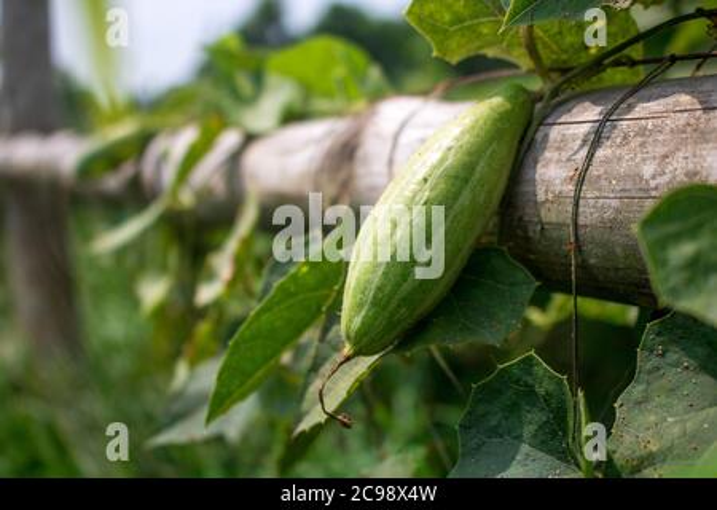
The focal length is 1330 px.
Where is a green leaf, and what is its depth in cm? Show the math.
Location: (274, 330)
Endpoints: (207, 421), (329, 262)
Size in pixels = sqrt((329 - 207)**2 + (421 - 262)**2) = 200 px
Physical size ~ 7.0 cm
Depth = focal length * physical size / size in pixels = 1330 * 7.0 / 200 = 46.5 cm
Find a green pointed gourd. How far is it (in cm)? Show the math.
Location: (466, 215)
Endpoints: (344, 353), (517, 85)
Size in pixels = sqrt((517 - 344)**2 + (353 - 85)**2) = 319 px
Physical size ~ 9.6 cm
Depth = focal length * physical size / size in pixels = 1330 * 9.6 / 319 = 40.0 cm
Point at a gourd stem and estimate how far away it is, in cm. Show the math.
Location: (322, 388)
Endpoints: (335, 364), (341, 426)
Size in pixels = sqrt((341 - 335)**2 + (426 - 364)**2) = 62 px
Physical size ~ 1.9 cm
Depth = focal length * physical size / size in pixels = 1330 * 1.9 / 62 = 40.8 cm
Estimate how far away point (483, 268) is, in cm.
41.6
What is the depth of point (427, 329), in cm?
41.3
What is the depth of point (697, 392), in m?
0.365
